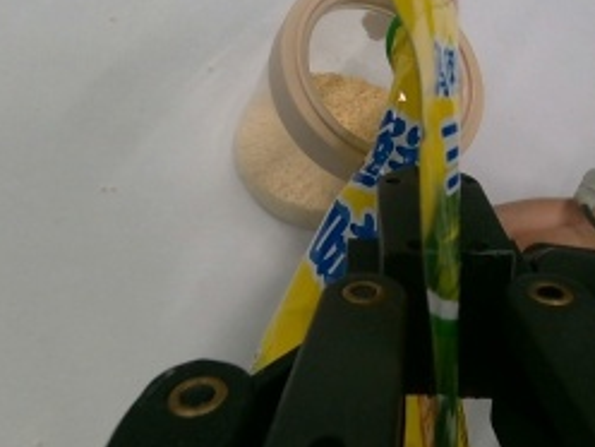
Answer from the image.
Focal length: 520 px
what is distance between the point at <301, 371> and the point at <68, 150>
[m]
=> 0.206 m
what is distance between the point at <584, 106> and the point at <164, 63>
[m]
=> 0.265 m
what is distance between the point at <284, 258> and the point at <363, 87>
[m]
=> 0.091 m
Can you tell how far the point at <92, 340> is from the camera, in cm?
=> 22.4 cm
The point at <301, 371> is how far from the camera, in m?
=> 0.062 m
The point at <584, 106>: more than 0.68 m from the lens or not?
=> no
